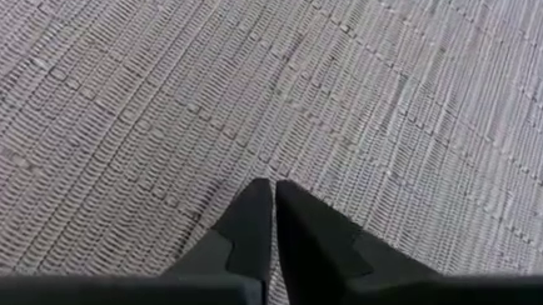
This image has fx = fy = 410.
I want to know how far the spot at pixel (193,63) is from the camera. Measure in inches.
4.5 in
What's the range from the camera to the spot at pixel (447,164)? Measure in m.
0.149 m
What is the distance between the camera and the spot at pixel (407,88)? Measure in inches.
5.8 in
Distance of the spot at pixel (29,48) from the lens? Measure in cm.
9.8 cm
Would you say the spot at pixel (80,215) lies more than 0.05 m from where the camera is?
yes
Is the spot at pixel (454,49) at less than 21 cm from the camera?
yes
